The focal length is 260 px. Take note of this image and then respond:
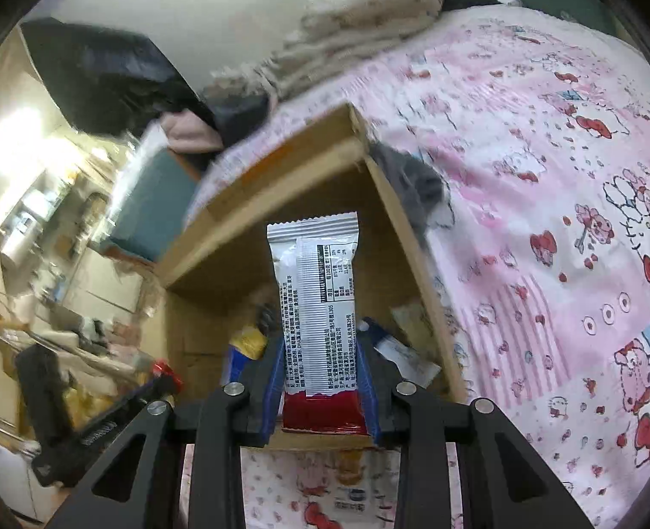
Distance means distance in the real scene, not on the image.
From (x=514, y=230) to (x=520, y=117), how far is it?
0.630 feet

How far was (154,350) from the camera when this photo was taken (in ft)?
5.138

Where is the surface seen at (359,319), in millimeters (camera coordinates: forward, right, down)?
(253, 34, 54)

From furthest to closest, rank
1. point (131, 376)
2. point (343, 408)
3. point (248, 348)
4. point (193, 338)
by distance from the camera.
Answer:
point (131, 376)
point (193, 338)
point (248, 348)
point (343, 408)

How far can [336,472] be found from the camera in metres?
0.204

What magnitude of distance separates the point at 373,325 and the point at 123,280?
285.9 cm

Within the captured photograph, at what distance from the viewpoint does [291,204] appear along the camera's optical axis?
0.209m

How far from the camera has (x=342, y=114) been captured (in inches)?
12.18

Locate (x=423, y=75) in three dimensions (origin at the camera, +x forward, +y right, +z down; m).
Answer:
(0.403, 0.200, -0.382)

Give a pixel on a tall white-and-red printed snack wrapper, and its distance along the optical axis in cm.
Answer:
(316, 305), 11.9 cm

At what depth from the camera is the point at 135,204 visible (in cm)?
54.9

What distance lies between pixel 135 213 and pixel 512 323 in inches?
29.93

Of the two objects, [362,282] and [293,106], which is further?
[293,106]

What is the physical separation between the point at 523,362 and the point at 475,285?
0.282ft

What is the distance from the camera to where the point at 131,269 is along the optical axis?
0.843m

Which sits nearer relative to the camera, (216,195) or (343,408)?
(343,408)

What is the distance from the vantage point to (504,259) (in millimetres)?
199

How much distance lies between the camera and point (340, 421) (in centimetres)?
10.7
